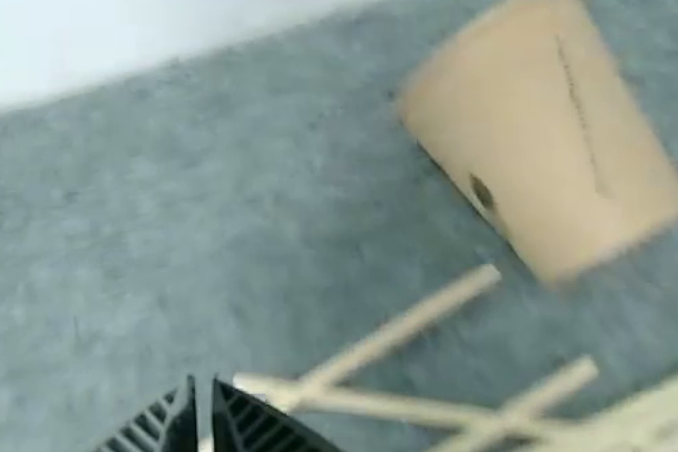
Tell me how far into the scene the paper cup sits, measured from the camera. [cm]
19.5

Please, the length of the paper cup in cm?
8.6

